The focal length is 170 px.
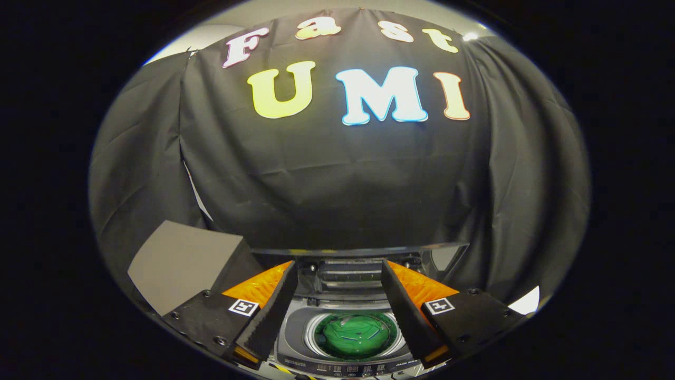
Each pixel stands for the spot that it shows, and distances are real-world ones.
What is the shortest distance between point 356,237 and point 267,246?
0.559m

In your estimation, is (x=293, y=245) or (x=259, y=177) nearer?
(x=259, y=177)

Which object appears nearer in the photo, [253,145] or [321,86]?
[321,86]

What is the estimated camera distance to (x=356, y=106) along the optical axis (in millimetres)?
609

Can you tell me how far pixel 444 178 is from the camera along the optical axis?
74.8 centimetres

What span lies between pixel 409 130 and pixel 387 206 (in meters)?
0.420

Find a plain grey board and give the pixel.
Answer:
(179,264)

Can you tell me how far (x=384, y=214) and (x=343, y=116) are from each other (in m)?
0.556

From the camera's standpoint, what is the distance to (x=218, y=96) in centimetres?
52.0

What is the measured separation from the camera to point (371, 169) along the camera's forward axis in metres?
0.724

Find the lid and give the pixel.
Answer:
(359, 251)

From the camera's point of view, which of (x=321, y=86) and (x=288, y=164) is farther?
(x=288, y=164)

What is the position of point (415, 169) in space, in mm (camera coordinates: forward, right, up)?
(717, 335, 126)

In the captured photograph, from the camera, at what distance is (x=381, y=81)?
54.4cm

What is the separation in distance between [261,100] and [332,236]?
0.882 m

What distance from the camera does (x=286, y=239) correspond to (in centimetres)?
93.4

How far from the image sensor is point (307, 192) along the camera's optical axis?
794 millimetres

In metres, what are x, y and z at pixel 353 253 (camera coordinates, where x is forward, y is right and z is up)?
(0.237, 0.016, -0.101)

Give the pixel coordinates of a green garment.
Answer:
[353, 338]

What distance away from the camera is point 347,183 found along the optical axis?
2.494 feet

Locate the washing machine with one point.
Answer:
[295,343]
